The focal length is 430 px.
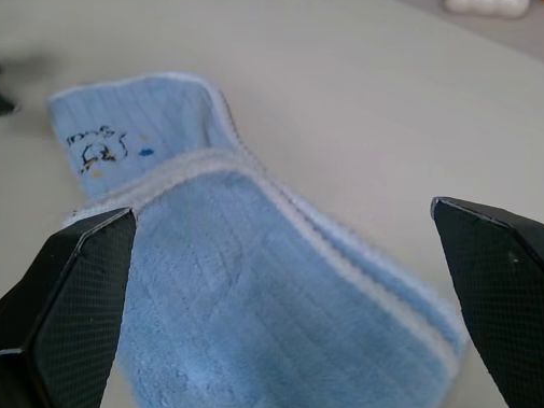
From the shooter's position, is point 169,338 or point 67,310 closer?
point 67,310

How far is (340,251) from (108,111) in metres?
0.200

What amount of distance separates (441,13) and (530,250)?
1.610 ft

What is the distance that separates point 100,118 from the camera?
11.80 inches

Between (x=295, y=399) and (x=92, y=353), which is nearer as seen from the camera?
(x=92, y=353)

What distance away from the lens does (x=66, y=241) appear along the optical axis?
2.79 inches

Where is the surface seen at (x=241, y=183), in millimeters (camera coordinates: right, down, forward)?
(-17, -12, 240)

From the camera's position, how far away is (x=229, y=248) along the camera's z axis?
0.690 ft

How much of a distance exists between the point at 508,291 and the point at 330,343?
11.5cm

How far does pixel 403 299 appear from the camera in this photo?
0.202 meters

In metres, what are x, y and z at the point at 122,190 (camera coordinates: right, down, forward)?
(-0.087, -0.008, 0.243)

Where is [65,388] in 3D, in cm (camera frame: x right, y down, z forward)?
(-3.1, 2.7, 6.1)

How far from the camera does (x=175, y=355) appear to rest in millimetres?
181

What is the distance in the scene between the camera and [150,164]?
0.853ft

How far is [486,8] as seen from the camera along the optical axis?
1.577 feet

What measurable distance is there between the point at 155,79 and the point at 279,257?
208 millimetres

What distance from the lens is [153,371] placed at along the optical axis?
0.177 m

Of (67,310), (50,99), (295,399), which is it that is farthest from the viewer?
(50,99)

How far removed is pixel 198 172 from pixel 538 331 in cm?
19.6

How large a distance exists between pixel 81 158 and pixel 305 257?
16.1cm

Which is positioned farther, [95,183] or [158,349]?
[95,183]

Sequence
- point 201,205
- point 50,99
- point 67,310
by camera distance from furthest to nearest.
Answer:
point 50,99 > point 201,205 > point 67,310

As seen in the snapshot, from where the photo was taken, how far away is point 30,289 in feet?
0.202
